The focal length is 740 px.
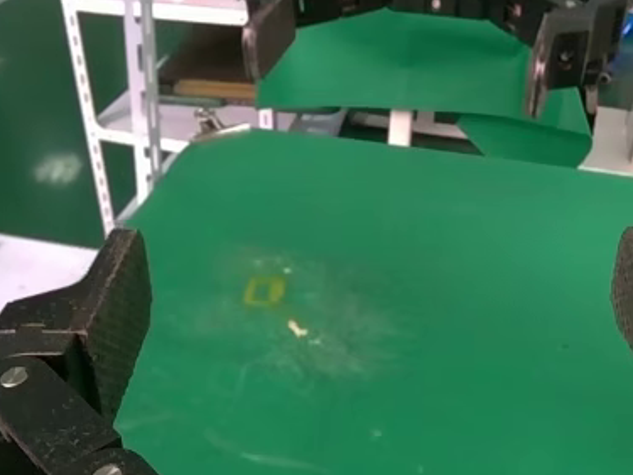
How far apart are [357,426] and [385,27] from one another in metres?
1.090

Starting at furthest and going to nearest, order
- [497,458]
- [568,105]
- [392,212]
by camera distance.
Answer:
[568,105]
[392,212]
[497,458]

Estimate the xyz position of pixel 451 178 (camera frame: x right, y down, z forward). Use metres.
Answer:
(0.153, -0.068, 0.830)

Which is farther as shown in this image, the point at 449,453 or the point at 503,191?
the point at 503,191

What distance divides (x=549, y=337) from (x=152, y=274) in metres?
0.355

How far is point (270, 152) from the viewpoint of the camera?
849mm

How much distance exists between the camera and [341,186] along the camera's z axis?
0.802m

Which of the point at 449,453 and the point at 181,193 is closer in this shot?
the point at 449,453

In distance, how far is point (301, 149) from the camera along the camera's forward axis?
86.0cm

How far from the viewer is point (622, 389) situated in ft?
1.927

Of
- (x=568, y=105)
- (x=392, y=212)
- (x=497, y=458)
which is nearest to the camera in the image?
(x=497, y=458)

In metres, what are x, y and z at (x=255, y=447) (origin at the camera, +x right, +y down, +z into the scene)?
(-0.043, 0.148, 0.531)

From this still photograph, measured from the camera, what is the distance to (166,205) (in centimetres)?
75.8

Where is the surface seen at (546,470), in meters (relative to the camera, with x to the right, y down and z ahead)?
(0.163, 0.165, 0.526)

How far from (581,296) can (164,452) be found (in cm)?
39.5

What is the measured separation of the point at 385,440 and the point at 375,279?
178 millimetres

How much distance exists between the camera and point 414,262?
2.316 ft

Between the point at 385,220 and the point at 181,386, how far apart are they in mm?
286

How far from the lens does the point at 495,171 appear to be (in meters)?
0.842

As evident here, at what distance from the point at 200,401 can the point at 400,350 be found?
6.65 inches

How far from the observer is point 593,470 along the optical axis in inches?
20.75

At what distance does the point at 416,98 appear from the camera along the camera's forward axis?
61.52 inches

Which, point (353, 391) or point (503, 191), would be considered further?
point (503, 191)
